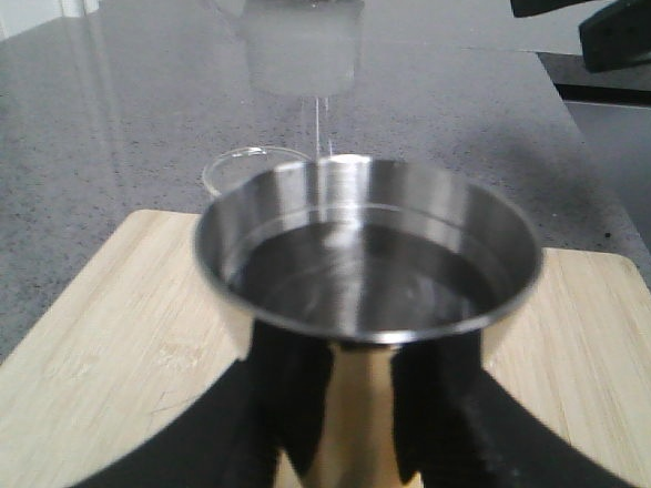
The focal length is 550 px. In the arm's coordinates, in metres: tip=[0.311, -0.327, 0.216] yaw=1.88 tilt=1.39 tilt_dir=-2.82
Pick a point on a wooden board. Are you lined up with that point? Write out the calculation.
Wooden board: pixel (136, 338)
Spot straight below the gripper: (353, 354)
Gap right in the picture ≈ -0.091 m
Gap up in the picture ≈ 0.086 m
Picture right, in the arm's axes = (cos(yaw), sin(yaw)) = (cos(1.88), sin(1.88)) = (-0.304, 0.953)
Picture up, in the arm's axes = (-sin(yaw), cos(yaw)) = (-0.953, -0.304)
Move = gap right · picture right + gap up · picture up = -0.091 · (-0.304, 0.953) + 0.086 · (-0.953, -0.304) = (-0.054, -0.113) m
Target = tip + move = (0.311, -0.327) + (-0.054, -0.113) = (0.257, -0.440) m
Distance to move = √((-0.054)² + (-0.113)²) = 0.125 m
Lined up (within 0.02 m)? 0.125 ≥ 0.02, so no
